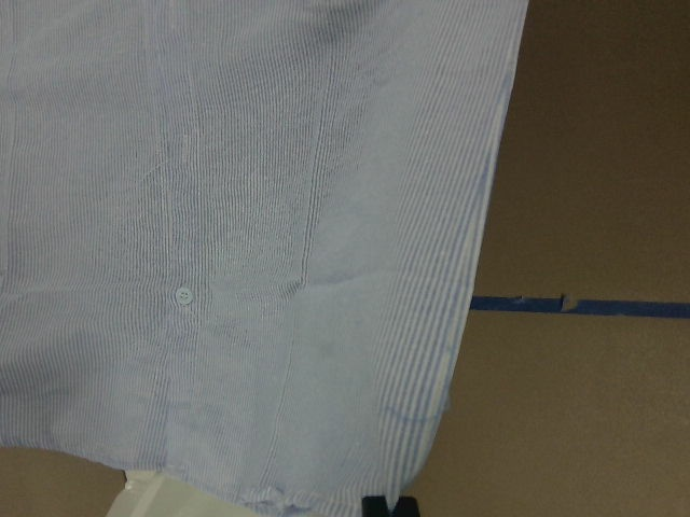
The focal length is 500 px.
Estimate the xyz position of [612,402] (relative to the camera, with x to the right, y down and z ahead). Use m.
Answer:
(0.172, 0.094, 0.321)

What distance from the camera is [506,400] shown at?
34.5 centimetres

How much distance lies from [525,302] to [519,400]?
0.07 metres

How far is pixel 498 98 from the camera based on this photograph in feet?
0.80

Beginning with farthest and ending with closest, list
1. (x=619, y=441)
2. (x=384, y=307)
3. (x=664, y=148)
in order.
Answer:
(x=619, y=441) → (x=664, y=148) → (x=384, y=307)

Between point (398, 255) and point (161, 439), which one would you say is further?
point (161, 439)

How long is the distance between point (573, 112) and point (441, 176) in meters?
0.11

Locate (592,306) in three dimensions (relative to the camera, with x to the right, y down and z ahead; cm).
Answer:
(15.4, 3.1, 31.2)

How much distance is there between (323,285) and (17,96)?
31.2cm

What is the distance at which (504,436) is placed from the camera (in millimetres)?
351

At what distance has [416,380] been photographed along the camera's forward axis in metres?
0.20

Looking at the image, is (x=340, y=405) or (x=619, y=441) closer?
(x=340, y=405)

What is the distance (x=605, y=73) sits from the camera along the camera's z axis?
27.8cm

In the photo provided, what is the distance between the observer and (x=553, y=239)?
31.1 centimetres

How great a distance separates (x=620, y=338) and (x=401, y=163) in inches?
7.16

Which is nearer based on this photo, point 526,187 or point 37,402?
point 526,187

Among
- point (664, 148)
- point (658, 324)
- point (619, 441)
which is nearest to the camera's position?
point (664, 148)

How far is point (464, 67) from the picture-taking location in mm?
252

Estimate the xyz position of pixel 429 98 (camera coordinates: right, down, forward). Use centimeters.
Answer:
(4.3, -8.1, 25.6)

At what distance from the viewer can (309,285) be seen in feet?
0.98

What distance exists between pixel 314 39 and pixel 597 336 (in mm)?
255

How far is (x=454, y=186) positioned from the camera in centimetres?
23.5

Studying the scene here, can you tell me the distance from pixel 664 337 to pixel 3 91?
0.52 metres
